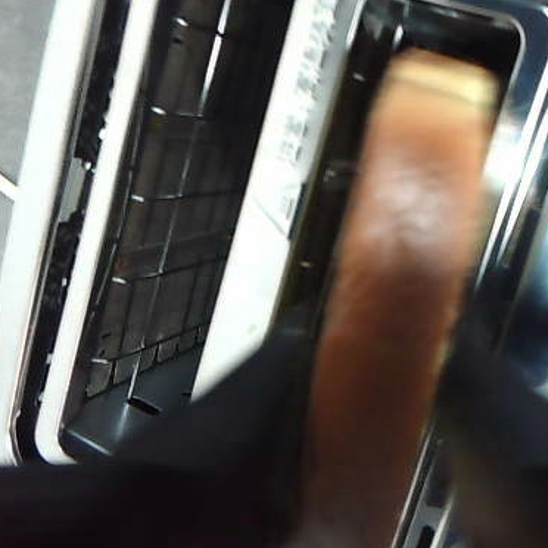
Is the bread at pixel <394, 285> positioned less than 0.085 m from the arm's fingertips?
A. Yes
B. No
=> A
